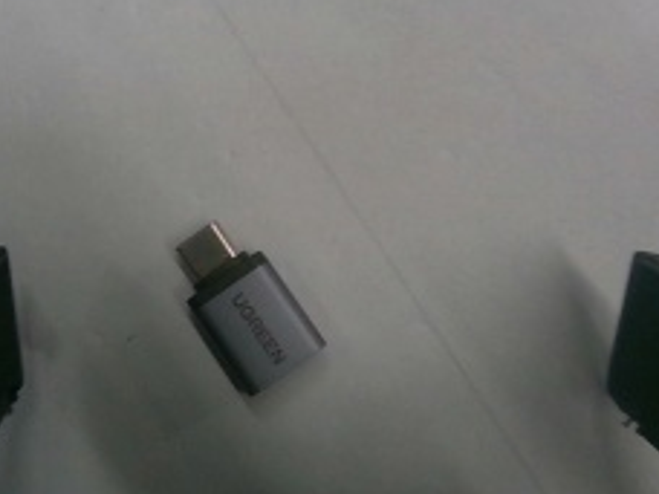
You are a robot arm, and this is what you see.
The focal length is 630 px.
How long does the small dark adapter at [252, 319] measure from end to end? approximately 26 mm
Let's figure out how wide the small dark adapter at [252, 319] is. approximately 14 mm
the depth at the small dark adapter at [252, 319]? approximately 98 mm
